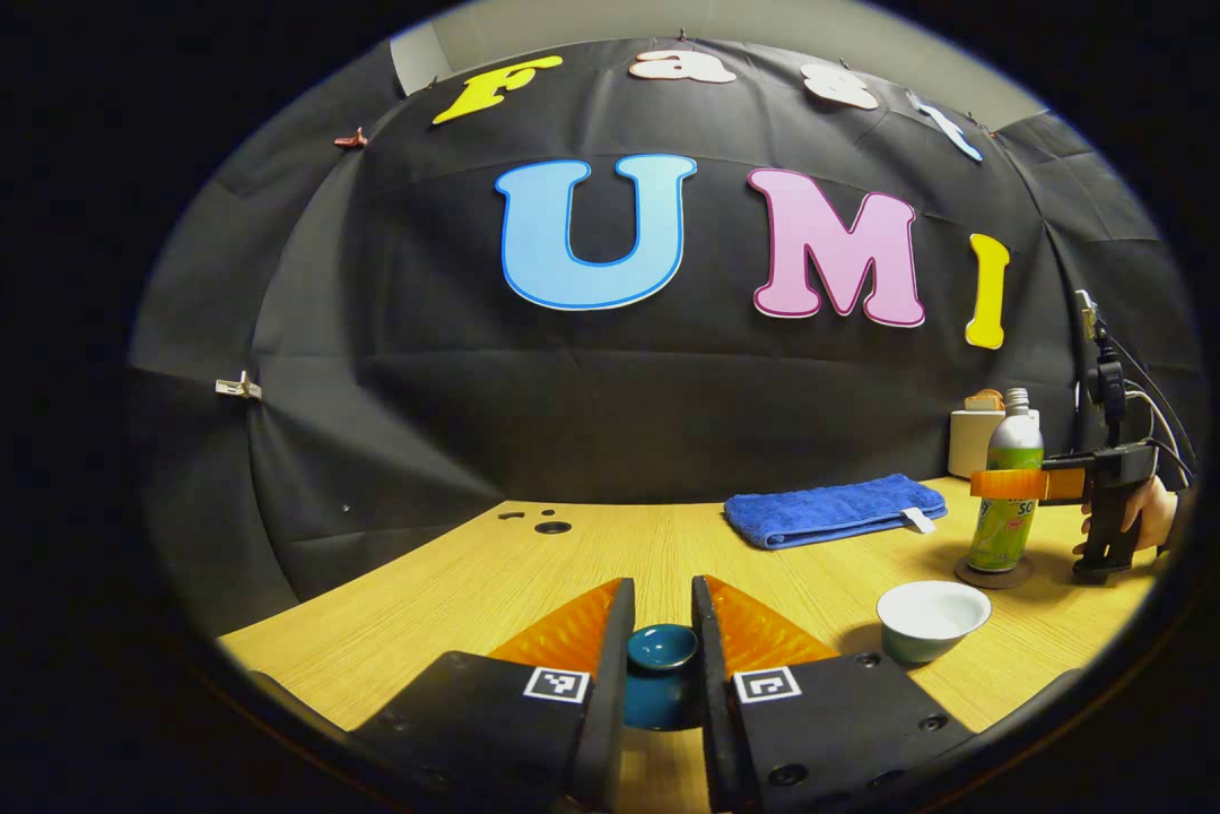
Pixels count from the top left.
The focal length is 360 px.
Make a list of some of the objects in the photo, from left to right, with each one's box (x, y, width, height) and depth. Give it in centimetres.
blue letter U: [496, 155, 201, 155]; 48.7 cm
blue towel: [724, 474, 223, 75]; 45.4 cm
pink letter M: [748, 168, 177, 159]; 49.6 cm

